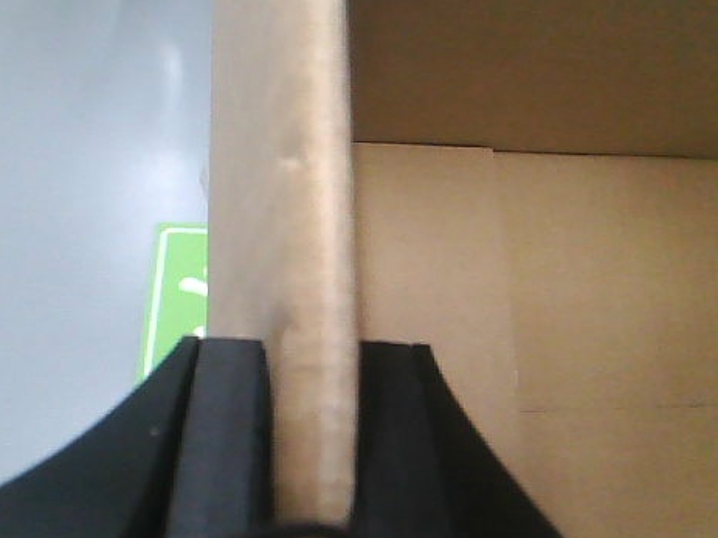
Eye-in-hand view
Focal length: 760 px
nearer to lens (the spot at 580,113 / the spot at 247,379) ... The spot at 247,379.
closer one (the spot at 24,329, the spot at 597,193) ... The spot at 597,193.
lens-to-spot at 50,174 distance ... 160.4 centimetres.
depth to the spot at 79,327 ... 125.8 centimetres.
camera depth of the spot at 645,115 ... 34.3 centimetres.
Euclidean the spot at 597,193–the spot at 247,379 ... 31.6 centimetres.
